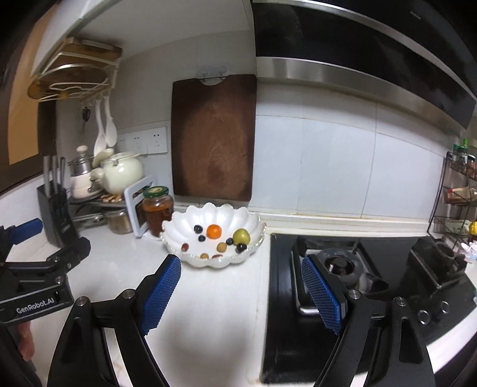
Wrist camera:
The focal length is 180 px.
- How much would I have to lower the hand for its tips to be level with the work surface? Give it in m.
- 0.22 m.
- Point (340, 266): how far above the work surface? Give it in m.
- 0.05 m.
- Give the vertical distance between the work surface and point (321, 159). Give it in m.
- 0.24 m.
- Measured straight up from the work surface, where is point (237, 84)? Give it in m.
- 0.45 m.
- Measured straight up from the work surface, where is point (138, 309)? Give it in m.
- 0.24 m.
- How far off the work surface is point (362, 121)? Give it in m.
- 0.38 m.
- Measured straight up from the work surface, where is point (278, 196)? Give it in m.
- 0.10 m.
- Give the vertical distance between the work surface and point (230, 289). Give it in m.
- 0.00 m.
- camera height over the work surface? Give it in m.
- 0.31 m.
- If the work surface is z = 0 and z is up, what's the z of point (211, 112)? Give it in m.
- 0.36 m.
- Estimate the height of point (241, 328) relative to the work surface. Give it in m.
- 0.00 m.
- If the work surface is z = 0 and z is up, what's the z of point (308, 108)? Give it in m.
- 0.39 m.
